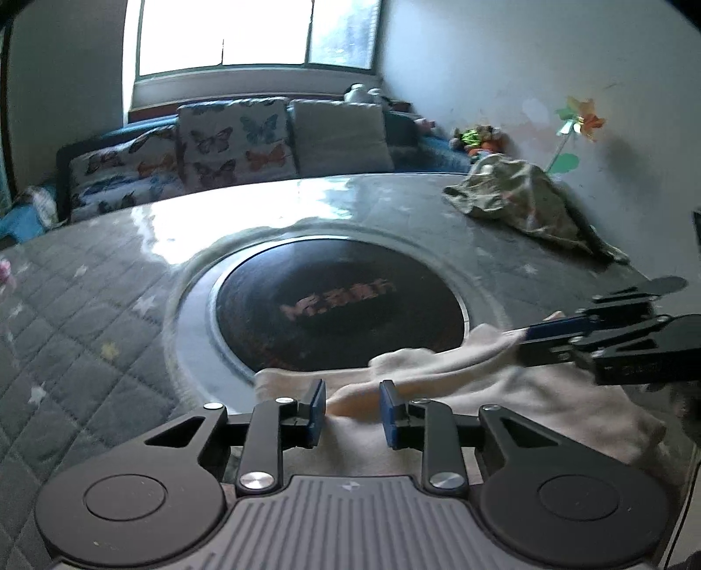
What is the depth value of the surface at [589, 408]? Report lengths in millimetres. No need to be exact. Say it as you would aloud. Answer: One hundred seventy-three millimetres
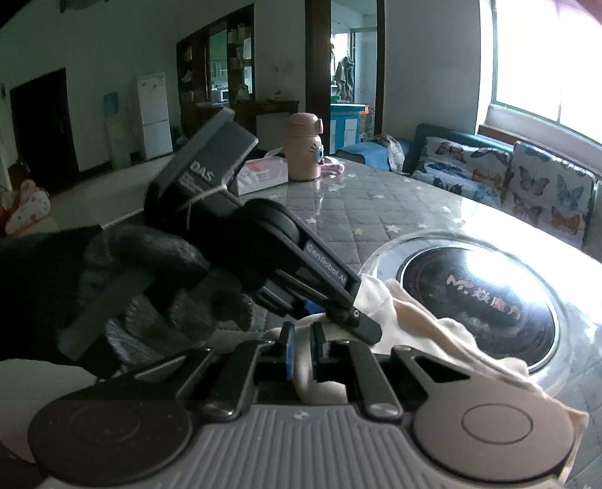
What is the depth value of the surface at [391, 103]? Report lengths in millimetres. No need to be exact. Say it as you would aloud. Answer: One thousand nine hundred eleven millimetres
